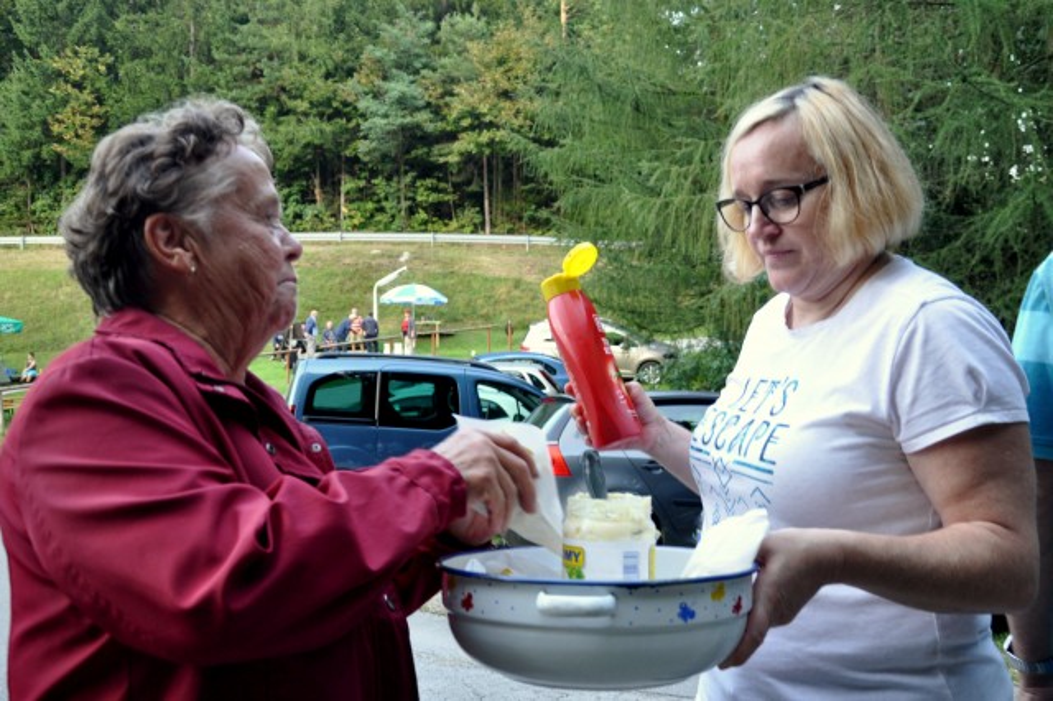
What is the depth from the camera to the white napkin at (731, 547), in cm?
151.8
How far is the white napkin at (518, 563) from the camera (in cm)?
175.5
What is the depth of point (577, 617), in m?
1.373
